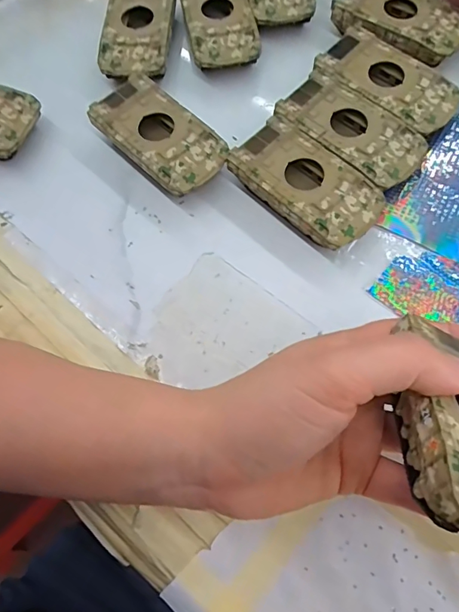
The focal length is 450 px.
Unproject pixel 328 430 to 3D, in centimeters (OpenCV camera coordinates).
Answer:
(3.5, 4.4, 15.8)

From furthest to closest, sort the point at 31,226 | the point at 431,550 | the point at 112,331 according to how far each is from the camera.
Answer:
the point at 31,226
the point at 112,331
the point at 431,550

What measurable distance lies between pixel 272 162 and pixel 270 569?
231 mm

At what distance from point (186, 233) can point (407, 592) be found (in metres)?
0.233

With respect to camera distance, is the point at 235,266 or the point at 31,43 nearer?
the point at 235,266

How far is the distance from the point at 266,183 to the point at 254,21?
0.478 ft

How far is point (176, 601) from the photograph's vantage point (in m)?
0.220

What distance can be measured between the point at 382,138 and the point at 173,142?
0.136 m

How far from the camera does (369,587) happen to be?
217mm

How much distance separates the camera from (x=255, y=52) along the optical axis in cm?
32.9

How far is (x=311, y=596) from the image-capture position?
0.216 meters

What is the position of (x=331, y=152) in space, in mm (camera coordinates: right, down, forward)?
(66, -98, 286)

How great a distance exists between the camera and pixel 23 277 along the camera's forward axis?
0.943ft

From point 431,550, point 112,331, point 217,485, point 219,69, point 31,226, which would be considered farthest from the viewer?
point 219,69

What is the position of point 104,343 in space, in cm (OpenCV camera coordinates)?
(-7.6, 2.3, 27.0)

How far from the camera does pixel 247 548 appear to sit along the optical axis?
0.223 m

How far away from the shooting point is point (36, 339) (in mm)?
262

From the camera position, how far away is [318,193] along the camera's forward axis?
0.903 ft

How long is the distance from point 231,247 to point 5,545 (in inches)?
29.53

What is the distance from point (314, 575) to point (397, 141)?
0.845 feet

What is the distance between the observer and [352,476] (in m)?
0.195

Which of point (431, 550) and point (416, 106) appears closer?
point (431, 550)

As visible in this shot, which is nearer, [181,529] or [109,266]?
[181,529]
